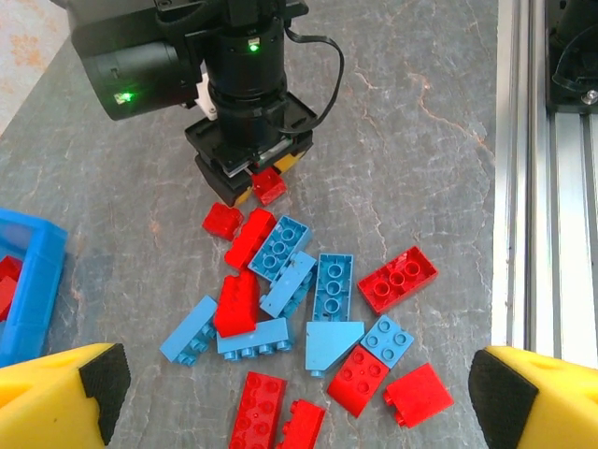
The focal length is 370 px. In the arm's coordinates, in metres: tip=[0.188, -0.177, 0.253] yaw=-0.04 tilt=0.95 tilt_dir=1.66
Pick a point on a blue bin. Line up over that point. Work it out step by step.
Blue bin: at (30, 238)
Going straight down, the gripper lands at: (355, 399)
Gap right in the picture ≈ -0.324 m
Gap up in the picture ≈ 0.154 m
Picture right, in the arm's axes = (cos(yaw), sin(yaw)) = (cos(-0.04), sin(-0.04)) = (0.999, -0.040)
Picture up, in the arm's axes = (-sin(yaw), cos(yaw)) = (0.040, 0.999)
Move = gap right * picture right + gap up * picture up = -0.324 * (0.999, -0.040) + 0.154 * (0.040, 0.999) = (-0.318, 0.167) m
New position = tip + move = (0.188, -0.177) + (-0.318, 0.167) = (-0.130, -0.010) m
Length of the move = sqrt((-0.318)^2 + 0.167^2) = 0.359 m
Already lined up (within 0.02 m)? 0.359 >= 0.02, so no
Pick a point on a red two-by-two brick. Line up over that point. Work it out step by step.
Red two-by-two brick: at (256, 423)
Going straight down, the gripper lands at: (355, 399)
Gap right in the picture ≈ -0.081 m
Gap up in the picture ≈ -0.016 m
Picture right, in the arm's axes = (cos(yaw), sin(yaw)) = (cos(-0.04), sin(-0.04)) = (0.999, -0.040)
Picture up, in the arm's axes = (-sin(yaw), cos(yaw)) = (0.040, 0.999)
Move = gap right * picture right + gap up * picture up = -0.081 * (0.999, -0.040) + (-0.016) * (0.040, 0.999) = (-0.082, -0.013) m
New position = tip + move = (0.188, -0.177) + (-0.082, -0.013) = (0.106, -0.190) m
Length of the move = sqrt((-0.082)^2 + (-0.013)^2) = 0.083 m
Already lined up (within 0.02 m)? 0.083 >= 0.02, so no
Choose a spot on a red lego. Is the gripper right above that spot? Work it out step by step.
Red lego: at (405, 275)
Going straight down, the gripper lands at: (355, 399)
Gap right in the picture ≈ 0.051 m
Gap up in the picture ≈ 0.097 m
Picture right, in the arm's axes = (cos(yaw), sin(yaw)) = (cos(-0.04), sin(-0.04)) = (0.999, -0.040)
Picture up, in the arm's axes = (-sin(yaw), cos(yaw)) = (0.040, 0.999)
Move = gap right * picture right + gap up * picture up = 0.051 * (0.999, -0.040) + 0.097 * (0.040, 0.999) = (0.055, 0.095) m
New position = tip + move = (0.188, -0.177) + (0.055, 0.095) = (0.243, -0.082) m
Length of the move = sqrt(0.055^2 + 0.095^2) = 0.110 m
Lined up (within 0.02 m)? 0.110 >= 0.02, so no
